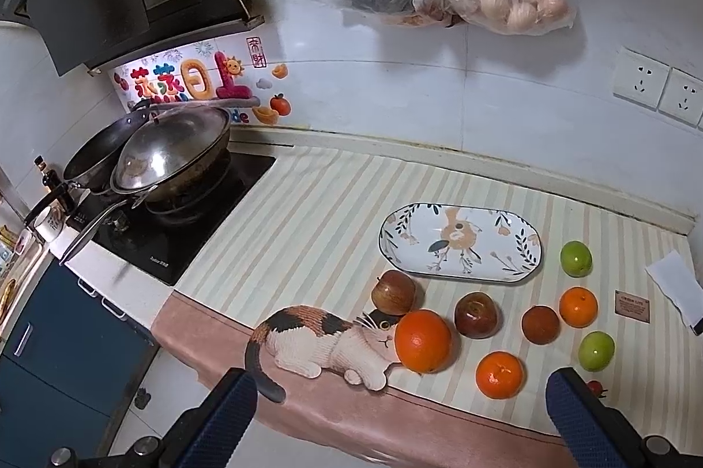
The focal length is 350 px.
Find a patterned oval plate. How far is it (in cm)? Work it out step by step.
Location: (469, 243)
Opposite edges: (379, 233), (541, 251)
Size in pixels = √((541 − 379)² + (251 − 233)²) = 163 px
Physical size ≈ 28.1 cm
Distance from the camera = focal length × physical size ÷ size in pixels = 350 × 28.1 ÷ 163 = 60.3 cm
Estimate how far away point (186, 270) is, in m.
0.62
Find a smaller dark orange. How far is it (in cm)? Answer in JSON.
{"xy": [498, 376], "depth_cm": 42.7}
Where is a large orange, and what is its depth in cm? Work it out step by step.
Location: (421, 334)
Opposite edges: (419, 309), (427, 372)
Size in pixels = √((427 − 419)² + (372 − 309)²) = 64 px
Physical size ≈ 8.5 cm
Distance from the camera = focal length × physical size ÷ size in pixels = 350 × 8.5 ÷ 64 = 46.5 cm
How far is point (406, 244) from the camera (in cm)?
61.5
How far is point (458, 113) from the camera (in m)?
0.64
